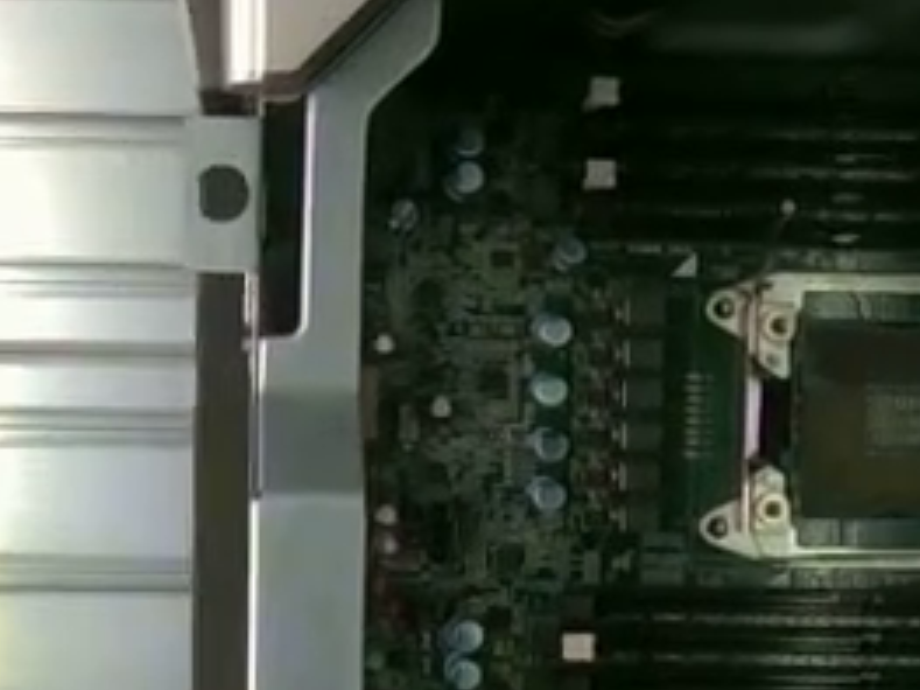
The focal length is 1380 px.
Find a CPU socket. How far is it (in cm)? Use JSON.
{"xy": [897, 390], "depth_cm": 35.2}
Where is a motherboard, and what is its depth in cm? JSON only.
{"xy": [897, 604], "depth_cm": 35.3}
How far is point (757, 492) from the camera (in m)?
0.352
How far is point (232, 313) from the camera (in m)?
0.346
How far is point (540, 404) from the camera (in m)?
0.350
